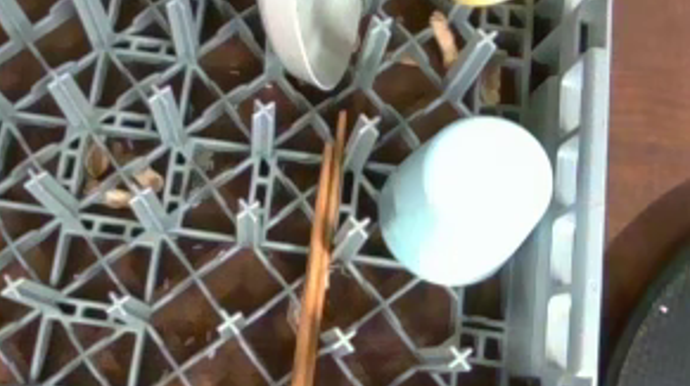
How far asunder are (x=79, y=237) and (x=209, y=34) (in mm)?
150

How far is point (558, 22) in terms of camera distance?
47.0 centimetres

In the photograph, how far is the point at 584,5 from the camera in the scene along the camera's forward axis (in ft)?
1.352

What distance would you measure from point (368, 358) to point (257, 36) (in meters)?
0.205

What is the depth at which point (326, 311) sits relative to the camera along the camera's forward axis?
442 millimetres

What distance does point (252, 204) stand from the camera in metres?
0.419

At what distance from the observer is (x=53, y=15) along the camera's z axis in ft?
1.504

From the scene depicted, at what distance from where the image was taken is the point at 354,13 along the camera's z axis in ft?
1.556

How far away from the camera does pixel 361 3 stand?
0.482 metres

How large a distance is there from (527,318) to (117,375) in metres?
0.222

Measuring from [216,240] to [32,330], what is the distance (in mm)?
117

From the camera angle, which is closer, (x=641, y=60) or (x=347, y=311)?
(x=347, y=311)

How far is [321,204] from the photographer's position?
44.6cm

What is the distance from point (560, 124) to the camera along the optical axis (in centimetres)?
41.1

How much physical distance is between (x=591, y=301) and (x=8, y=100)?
33.5 cm

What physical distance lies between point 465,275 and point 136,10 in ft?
0.849

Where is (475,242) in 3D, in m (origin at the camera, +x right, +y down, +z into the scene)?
(0.057, 0.022, 0.361)

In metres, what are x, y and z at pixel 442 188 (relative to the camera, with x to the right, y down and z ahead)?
(0.041, -0.002, 0.353)

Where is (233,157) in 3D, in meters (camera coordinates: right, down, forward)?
(-0.068, -0.021, 0.456)

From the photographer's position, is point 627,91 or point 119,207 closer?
point 119,207

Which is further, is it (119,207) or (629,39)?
(629,39)
